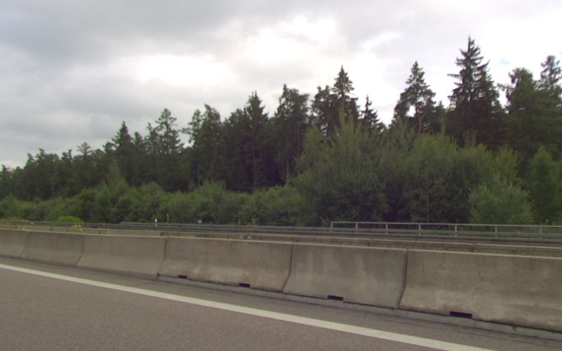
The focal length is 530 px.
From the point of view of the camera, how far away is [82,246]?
13.3 meters

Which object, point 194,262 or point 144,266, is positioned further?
point 144,266

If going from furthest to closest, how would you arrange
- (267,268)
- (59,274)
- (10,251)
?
1. (10,251)
2. (59,274)
3. (267,268)

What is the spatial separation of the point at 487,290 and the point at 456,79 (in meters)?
1.01

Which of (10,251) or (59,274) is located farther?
(10,251)

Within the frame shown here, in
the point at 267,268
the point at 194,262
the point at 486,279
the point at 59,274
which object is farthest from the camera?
the point at 59,274

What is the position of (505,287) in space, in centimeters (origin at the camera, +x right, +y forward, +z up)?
(104, 239, -50)

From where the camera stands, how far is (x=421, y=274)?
8.70 ft

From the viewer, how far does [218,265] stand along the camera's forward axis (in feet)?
31.7

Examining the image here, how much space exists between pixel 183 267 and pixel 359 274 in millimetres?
4130

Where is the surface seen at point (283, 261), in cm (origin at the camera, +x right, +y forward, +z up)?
(5, 850, -135)

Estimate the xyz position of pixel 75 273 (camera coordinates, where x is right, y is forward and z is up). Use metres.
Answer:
(-4.89, 12.74, -2.26)

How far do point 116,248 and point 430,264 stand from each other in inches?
416

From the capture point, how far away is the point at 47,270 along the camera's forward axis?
13350 mm

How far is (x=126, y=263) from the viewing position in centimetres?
1172

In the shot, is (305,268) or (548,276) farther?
(305,268)

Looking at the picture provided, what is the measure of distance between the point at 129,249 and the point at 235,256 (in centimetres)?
345

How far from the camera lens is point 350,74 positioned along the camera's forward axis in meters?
3.07

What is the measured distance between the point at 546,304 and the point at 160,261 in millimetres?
9467

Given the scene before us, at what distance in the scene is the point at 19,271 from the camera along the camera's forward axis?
13.2 meters

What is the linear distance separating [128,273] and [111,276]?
2.30 feet

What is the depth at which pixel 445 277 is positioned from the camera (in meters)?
2.56

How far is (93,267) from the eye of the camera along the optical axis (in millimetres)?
12557
